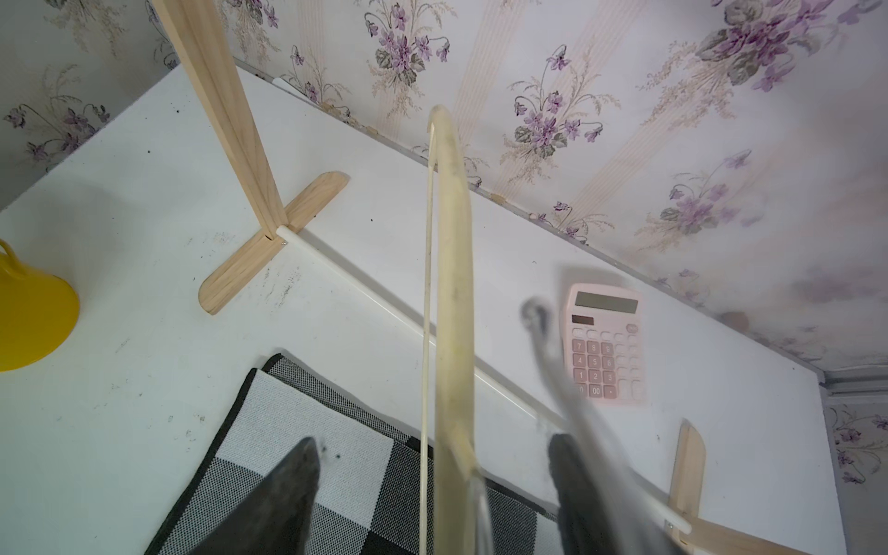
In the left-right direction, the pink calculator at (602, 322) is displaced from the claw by 9.0 inches to the right.
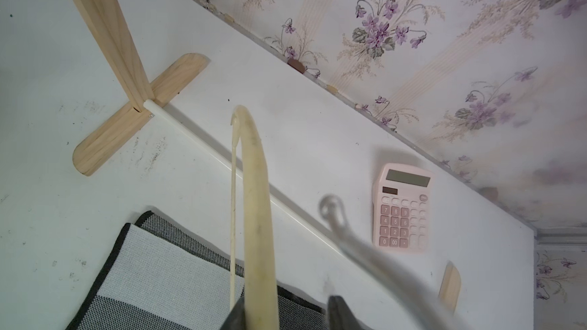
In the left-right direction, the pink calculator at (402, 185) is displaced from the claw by 8.0 inches to the right.
